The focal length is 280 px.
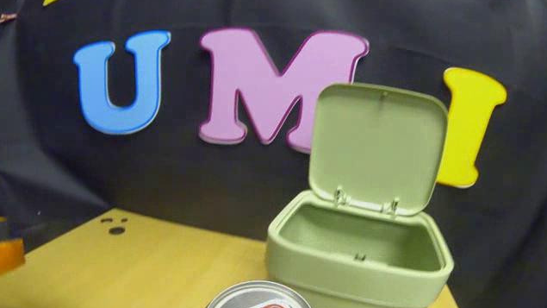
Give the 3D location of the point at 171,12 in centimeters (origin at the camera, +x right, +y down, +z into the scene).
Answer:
(-22.5, -39.5, 54.6)

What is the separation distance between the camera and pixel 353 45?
1.632 feet

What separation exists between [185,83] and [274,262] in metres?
0.512

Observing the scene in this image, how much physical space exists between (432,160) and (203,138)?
1.582 ft

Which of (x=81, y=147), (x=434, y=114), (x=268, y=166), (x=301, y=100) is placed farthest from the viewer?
(x=81, y=147)

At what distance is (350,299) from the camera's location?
20.7 cm

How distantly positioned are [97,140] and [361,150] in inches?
27.45

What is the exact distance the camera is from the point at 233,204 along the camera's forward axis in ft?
2.259

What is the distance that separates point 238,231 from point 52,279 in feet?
1.673

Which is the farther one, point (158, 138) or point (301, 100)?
point (158, 138)

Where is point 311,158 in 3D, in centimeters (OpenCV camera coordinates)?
(5.7, 0.6, 41.3)

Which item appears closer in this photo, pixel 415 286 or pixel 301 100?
pixel 415 286

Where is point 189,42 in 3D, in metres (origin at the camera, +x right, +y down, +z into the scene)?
(-0.181, -0.295, 0.564)

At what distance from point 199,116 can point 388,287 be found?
55.0 centimetres

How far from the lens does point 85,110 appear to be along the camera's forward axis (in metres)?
0.628

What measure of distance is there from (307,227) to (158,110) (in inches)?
18.51

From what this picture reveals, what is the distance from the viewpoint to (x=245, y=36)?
0.536 m

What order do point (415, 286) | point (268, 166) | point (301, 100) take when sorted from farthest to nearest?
point (268, 166)
point (301, 100)
point (415, 286)

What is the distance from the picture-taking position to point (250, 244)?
698 millimetres

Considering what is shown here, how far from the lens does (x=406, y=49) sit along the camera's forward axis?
0.475 meters

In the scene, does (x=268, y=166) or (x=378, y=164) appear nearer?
(x=378, y=164)

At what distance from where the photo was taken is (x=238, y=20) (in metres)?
0.530

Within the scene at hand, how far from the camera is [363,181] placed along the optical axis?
0.392 metres
